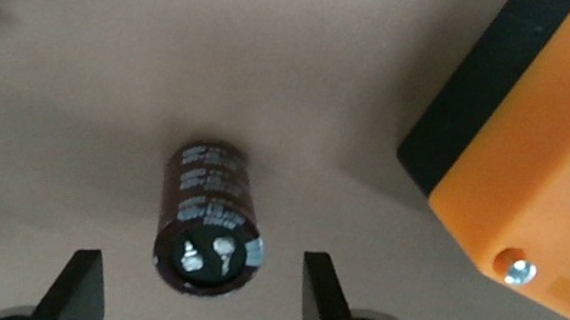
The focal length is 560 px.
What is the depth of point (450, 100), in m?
0.18
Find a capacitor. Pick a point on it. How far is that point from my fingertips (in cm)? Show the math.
Where the fingertips would meet: at (201, 298), depth ≈ 16.4 cm
Capacitor: at (207, 253), depth ≈ 15.1 cm
Ahead = object depth - fingertip depth = 15.1 - 16.4 = -1.3 cm
Right of the fingertips ≈ 0.3 cm
Down from the fingertips ≈ -1.7 cm
Distance = √(ahead² + right² + down²) = √((-1.3)² + 0.3² + (-1.7)²) = 2.2 cm
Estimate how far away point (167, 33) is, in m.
0.18
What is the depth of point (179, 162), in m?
0.18
